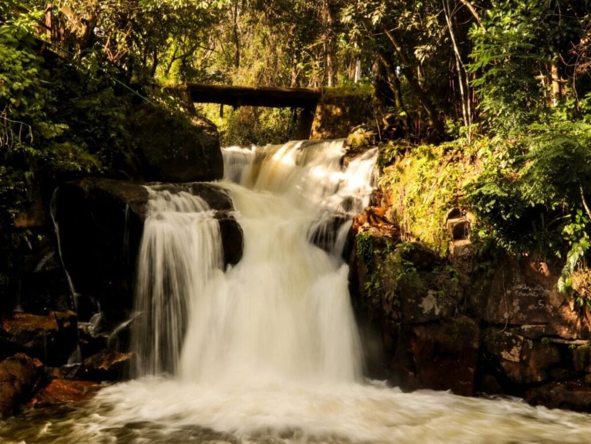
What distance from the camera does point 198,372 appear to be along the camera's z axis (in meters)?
7.11

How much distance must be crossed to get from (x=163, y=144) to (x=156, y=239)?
3222 millimetres

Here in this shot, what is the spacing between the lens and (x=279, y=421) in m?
5.44

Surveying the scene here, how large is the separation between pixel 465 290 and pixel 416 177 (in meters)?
2.27

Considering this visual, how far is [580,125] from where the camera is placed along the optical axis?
6.26 m

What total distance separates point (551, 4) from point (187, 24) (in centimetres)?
839

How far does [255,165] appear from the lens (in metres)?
12.9

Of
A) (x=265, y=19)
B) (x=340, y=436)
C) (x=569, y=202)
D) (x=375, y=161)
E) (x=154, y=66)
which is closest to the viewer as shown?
(x=340, y=436)

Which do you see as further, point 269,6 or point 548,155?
point 269,6

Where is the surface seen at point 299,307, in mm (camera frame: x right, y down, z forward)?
(73, 1429, 7715)

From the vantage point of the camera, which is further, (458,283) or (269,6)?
(269,6)

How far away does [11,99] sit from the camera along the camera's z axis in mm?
6355

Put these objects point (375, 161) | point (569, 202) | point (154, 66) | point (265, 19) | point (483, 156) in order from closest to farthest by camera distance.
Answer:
point (569, 202) → point (483, 156) → point (375, 161) → point (154, 66) → point (265, 19)

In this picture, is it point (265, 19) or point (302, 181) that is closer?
point (302, 181)

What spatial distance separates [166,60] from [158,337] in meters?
13.5

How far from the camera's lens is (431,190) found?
303 inches

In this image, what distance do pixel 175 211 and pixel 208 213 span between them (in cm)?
57

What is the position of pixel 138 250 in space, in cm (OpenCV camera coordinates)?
(-264, 48, 772)

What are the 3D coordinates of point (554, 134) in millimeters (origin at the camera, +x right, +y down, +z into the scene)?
(3463, -1162, 6148)

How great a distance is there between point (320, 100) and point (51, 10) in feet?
27.6

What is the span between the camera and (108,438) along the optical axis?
5066 millimetres

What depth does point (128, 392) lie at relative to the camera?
21.4 ft

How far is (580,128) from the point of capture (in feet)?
20.6
